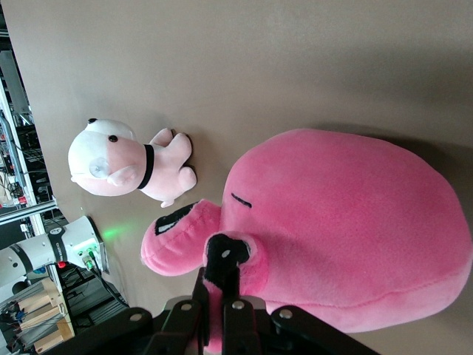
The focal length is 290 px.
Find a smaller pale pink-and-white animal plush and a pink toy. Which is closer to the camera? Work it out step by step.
Smaller pale pink-and-white animal plush: at (126, 162), depth: about 39.5 cm
Pink toy: at (347, 232), depth: about 17.0 cm
Comparison: 17.0 < 39.5
Answer: pink toy
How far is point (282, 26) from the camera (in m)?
0.295
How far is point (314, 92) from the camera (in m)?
0.290
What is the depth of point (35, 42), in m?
1.012
